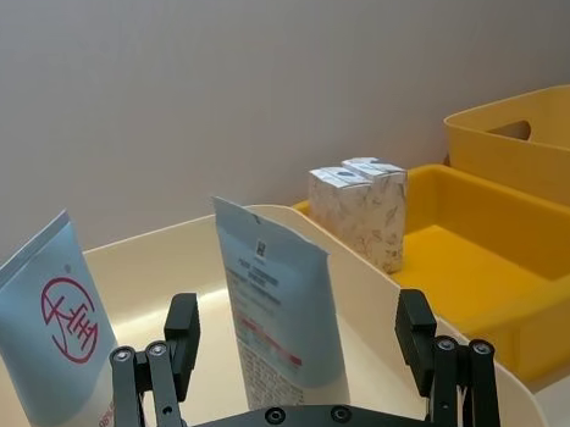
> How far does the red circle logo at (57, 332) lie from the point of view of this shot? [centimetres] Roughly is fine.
It's about 19 cm away.
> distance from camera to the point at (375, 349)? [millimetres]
341 mm.
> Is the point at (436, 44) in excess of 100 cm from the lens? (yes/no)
no
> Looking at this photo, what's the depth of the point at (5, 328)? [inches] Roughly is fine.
The point at (5, 328) sits about 6 in away.
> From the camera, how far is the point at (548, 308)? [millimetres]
The camera is 273 mm from the point at (548, 308).
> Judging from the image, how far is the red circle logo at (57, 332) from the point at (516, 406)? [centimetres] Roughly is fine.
Approximately 20 cm.
